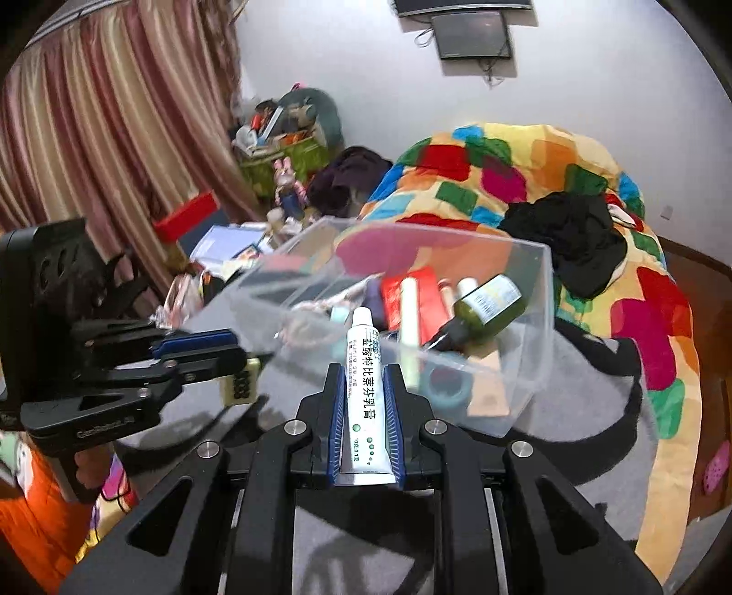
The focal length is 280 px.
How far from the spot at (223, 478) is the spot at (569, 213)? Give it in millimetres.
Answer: 715 millimetres
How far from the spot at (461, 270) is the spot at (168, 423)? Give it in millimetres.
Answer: 337 millimetres
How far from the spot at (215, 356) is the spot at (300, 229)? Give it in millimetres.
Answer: 999 millimetres
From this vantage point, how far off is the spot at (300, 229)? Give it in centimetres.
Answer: 107.9 centimetres
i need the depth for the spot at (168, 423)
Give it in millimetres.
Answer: 213 millimetres
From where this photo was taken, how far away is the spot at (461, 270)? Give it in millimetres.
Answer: 278 millimetres
